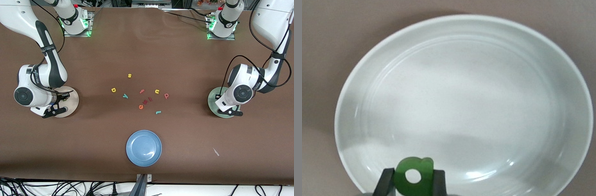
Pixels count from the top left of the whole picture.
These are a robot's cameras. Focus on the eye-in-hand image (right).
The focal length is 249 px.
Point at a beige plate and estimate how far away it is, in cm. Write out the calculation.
Pixel: (481, 99)
Edges: (341, 89), (592, 131)
Span in the image = sqrt((592 - 341)^2 + (131 - 89)^2) = 254 px
Actual span: about 18.9 cm
Depth = focal length * actual span / span in the image = 249 * 18.9 / 254 = 18.5 cm
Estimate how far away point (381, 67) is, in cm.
18.4
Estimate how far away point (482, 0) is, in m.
0.174
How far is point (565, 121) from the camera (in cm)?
19.5
